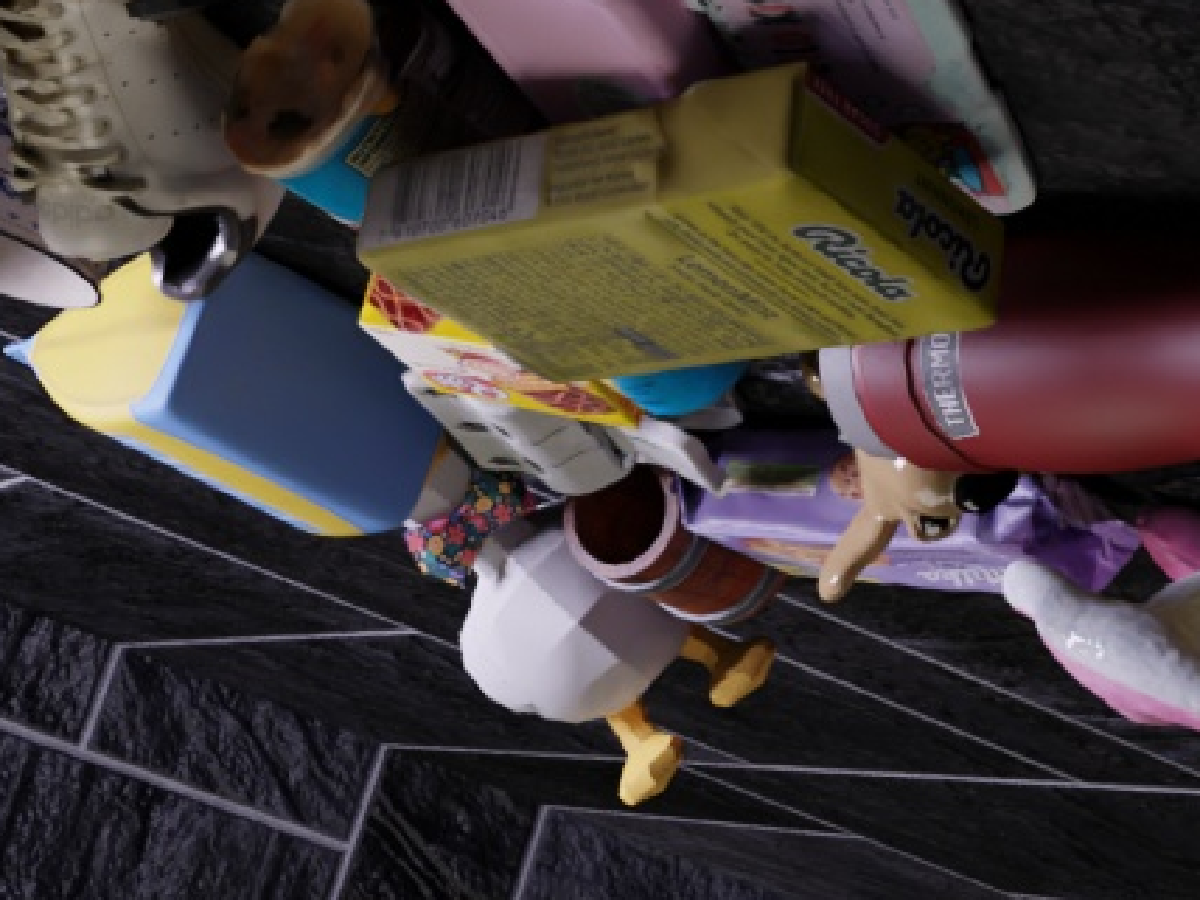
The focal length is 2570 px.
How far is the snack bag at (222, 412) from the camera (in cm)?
132.0
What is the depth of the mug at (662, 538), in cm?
131.8
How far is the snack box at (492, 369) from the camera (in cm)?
108.8
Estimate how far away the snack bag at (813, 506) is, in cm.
120.4
